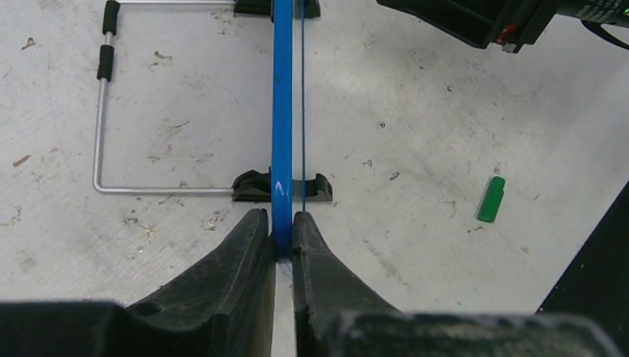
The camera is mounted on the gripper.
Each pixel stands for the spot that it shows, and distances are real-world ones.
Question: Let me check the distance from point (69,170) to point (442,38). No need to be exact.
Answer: 0.34m

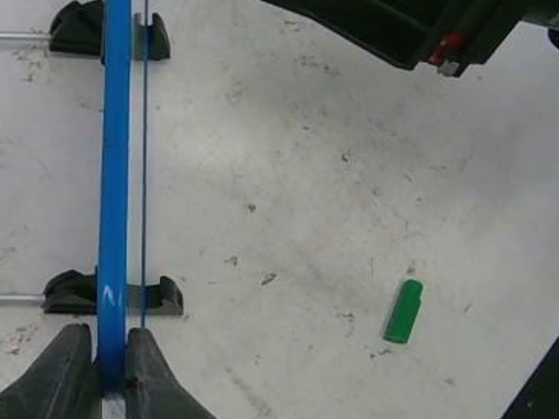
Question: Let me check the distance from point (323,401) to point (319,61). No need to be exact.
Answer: 0.23m

